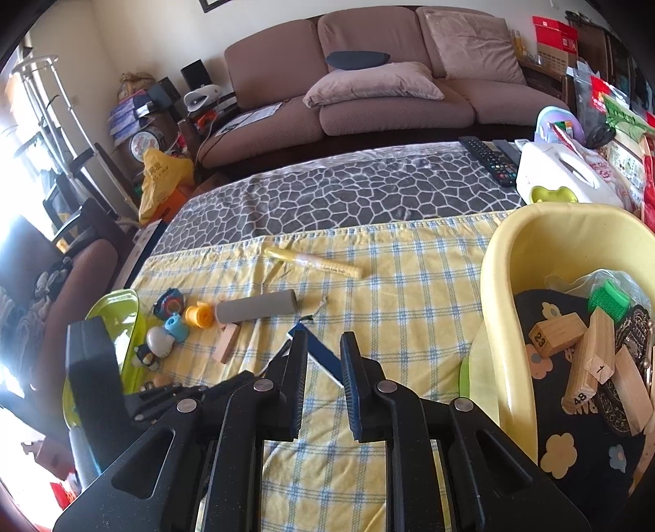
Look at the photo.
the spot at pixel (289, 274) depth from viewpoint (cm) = 33.5
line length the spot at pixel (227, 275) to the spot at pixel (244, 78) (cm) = 148.4
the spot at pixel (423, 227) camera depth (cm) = 32.3
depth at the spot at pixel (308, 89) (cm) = 116.9
